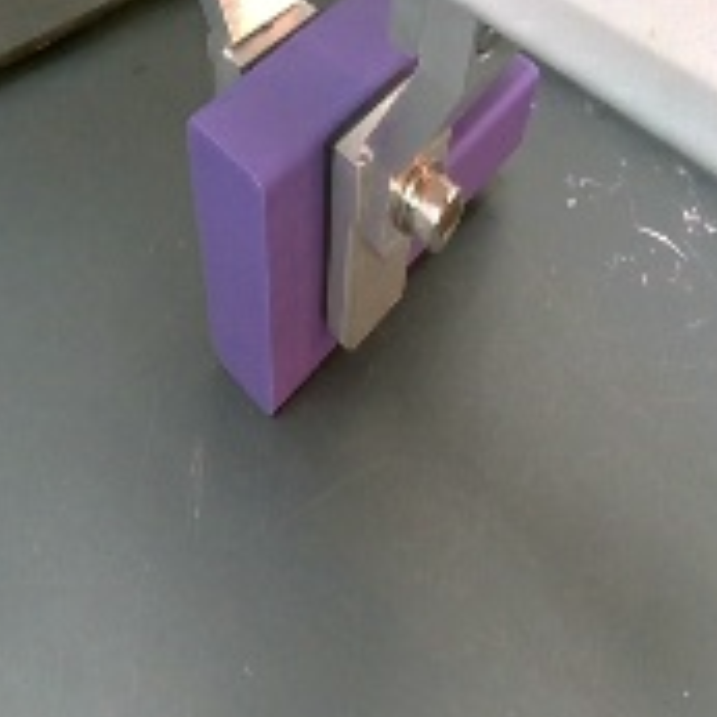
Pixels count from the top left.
### Which object lies further away from the lens, the spot at x=549, y=84 or the spot at x=486, y=594?
The spot at x=549, y=84

### Tell me the distance from the camera to the spot at x=292, y=486. I need it in metres.
~0.137 metres

### Depth of the spot at x=532, y=603 from the viewer (metres)?
~0.130 metres

### How far off is the spot at x=565, y=478 from whoever took this picture (metres)?
~0.146 metres

### Compare the depth of the spot at x=43, y=97 and the spot at x=26, y=408; which is closer to the camera?
The spot at x=26, y=408

### Say how far the spot at x=565, y=478 is from the spot at x=26, y=408. I need it in metres.
~0.121 metres

